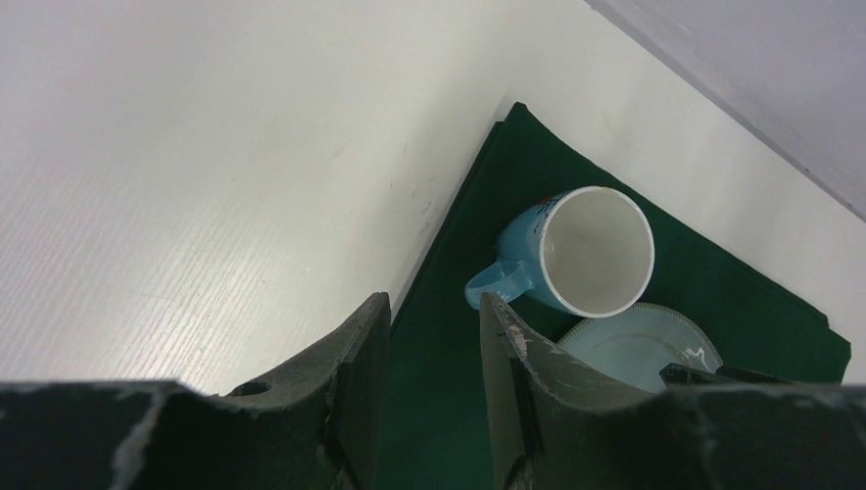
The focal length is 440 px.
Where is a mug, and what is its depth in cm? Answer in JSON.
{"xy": [575, 247], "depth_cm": 34.1}
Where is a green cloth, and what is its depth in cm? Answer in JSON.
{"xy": [771, 336], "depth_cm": 44.2}
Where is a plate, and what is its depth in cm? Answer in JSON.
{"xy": [629, 342], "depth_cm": 38.6}
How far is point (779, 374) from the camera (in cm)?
44.5
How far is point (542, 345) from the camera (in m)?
0.097
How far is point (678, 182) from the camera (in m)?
0.422
